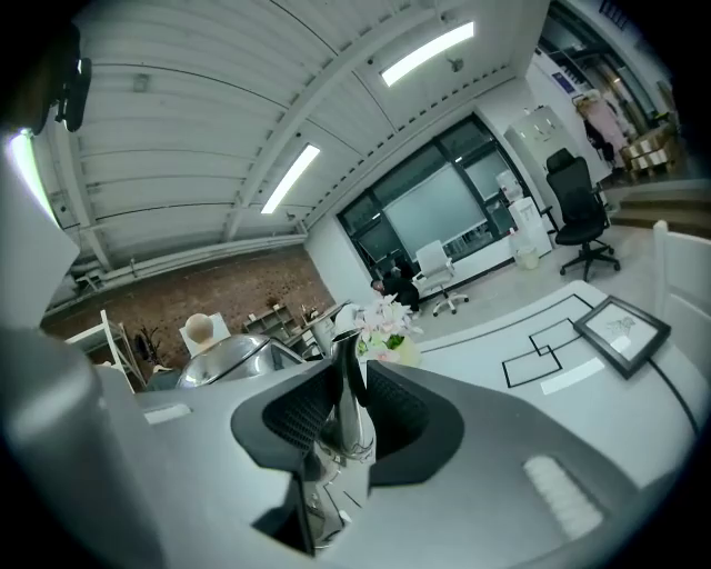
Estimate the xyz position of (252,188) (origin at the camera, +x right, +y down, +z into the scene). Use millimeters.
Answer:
(-1275, -1170, 1756)

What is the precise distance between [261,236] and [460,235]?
158.61 inches

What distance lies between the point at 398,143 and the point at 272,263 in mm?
3310

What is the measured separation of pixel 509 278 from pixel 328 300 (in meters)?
3.54

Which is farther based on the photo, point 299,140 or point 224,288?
point 224,288

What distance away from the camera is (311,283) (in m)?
3.81

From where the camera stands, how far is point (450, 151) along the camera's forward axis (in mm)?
2411

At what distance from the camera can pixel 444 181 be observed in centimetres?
263.0

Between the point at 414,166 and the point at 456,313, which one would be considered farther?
the point at 414,166

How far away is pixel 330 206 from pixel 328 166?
0.98 meters

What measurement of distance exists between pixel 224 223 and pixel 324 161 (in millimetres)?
1903

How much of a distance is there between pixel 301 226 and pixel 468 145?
3.85 metres

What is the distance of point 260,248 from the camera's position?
300.6 cm

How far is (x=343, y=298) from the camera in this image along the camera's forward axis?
3.97m

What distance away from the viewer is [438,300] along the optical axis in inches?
104.95

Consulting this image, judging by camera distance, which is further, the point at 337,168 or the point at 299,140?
the point at 337,168

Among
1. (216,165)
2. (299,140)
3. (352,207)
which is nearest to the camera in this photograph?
(216,165)

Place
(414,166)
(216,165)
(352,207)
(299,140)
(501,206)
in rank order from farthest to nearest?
(352,207)
(414,166)
(501,206)
(299,140)
(216,165)

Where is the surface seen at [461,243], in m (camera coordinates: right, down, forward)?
(2.001, -0.707, 2.795)

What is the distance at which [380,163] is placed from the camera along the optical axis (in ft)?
8.82

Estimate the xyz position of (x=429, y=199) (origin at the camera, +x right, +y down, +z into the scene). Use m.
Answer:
(1.421, -1.565, 2.854)

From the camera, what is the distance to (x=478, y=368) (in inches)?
10.23

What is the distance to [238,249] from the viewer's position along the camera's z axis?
2547mm
